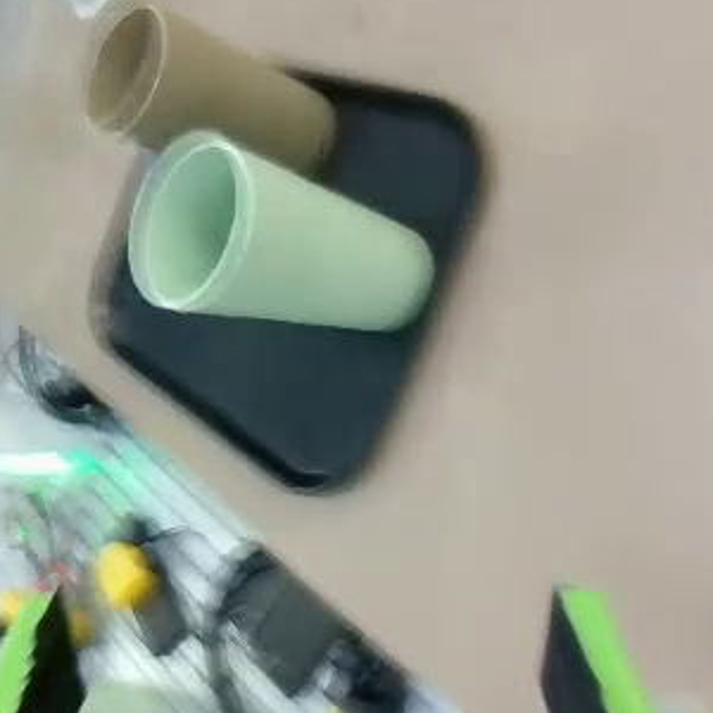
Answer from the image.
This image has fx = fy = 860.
**is the mint green cup at pixel (336, 272) thinner than 4 inches across
Yes or no?**
Yes.

**Of the two, the mint green cup at pixel (336, 272) and the black tray, which one is farther back? Answer in a sentence.**
Ranking the mint green cup at pixel (336, 272) and the black tray by depth, the farther comes out as the black tray.

**Say how far the mint green cup at pixel (336, 272) is from the black tray at pixel (298, 398). Measure in inches. Answer in a sentence.**
The direct distance between the mint green cup at pixel (336, 272) and the black tray at pixel (298, 398) works out to 5.8 inches.

